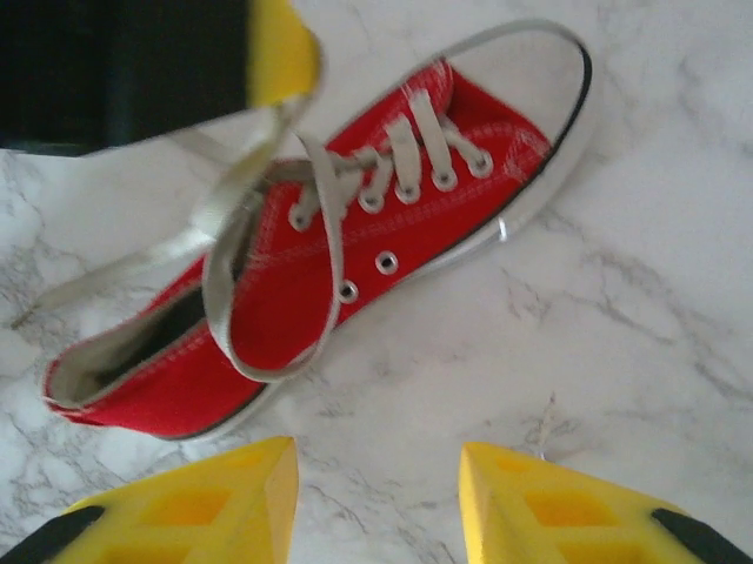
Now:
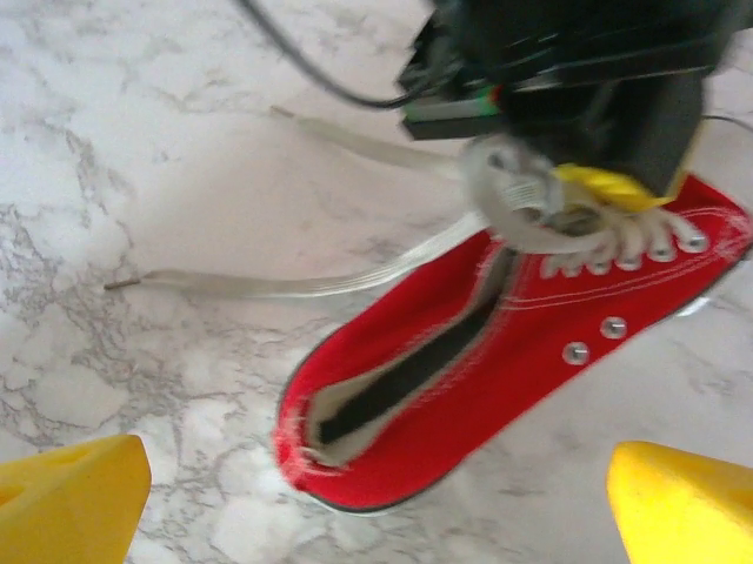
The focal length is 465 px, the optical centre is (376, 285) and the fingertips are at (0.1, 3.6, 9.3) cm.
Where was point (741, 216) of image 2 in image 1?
[530, 130]
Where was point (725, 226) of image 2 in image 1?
[513, 143]
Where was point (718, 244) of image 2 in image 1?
[506, 164]
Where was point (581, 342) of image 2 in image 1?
[351, 281]
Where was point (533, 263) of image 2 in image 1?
[277, 216]
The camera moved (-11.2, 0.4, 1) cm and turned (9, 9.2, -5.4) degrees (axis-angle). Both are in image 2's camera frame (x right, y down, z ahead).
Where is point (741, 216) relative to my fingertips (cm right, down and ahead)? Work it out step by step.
Same point in image 1: (530, 130)
Lens distortion: small
Corrected for the turn = (530, 130) rotated by (-9, -9.2, 5.4) degrees = (456, 223)
Parallax in x = 456 − 741 = -285 px
Pixels from centre = 456 − 376 = 80 px
Depth = (focal length × move right − pixels from centre × move ahead) / parallax = (465 × (-11.2) − 80 × 1) / (-285) = (-5208 − 80) / (-285) = -5288 / (-285) = 18.6 cm
Right of the camera ≈ 14.8 cm
Down from the camera ≈ -2.8 cm
From the fingertips = (right, down, depth) − fingertips = (14.8, -2.8, 18.6) − (0.1, 3.6, 9.3) = (14.7, -6.4, 9.3) cm
Would closing now pinch that exact spot? no
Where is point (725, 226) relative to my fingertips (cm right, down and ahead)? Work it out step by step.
Same point in image 1: (513, 143)
Lens distortion: small
Corrected for the turn = (513, 143) rotated by (-9, -9.2, 5.4) degrees = (440, 232)
Parallax in x = 440 − 725 = -285 px
Pixels from centre = 440 − 376 = 64 px
Depth = (focal length × move right − pixels from centre × move ahead) / parallax = (465 × (-11.2) − 64 × 1) / (-285) = (-5208 − 64) / (-285) = -5272 / (-285) = 18.5 cm
Right of the camera ≈ 14.1 cm
Down from the camera ≈ -2.4 cm
From the fingertips = (right, down, depth) − fingertips = (14.1, -2.4, 18.5) − (0.1, 3.6, 9.3) = (14.0, -6.0, 9.2) cm
Would closing now pinch that exact spot? no
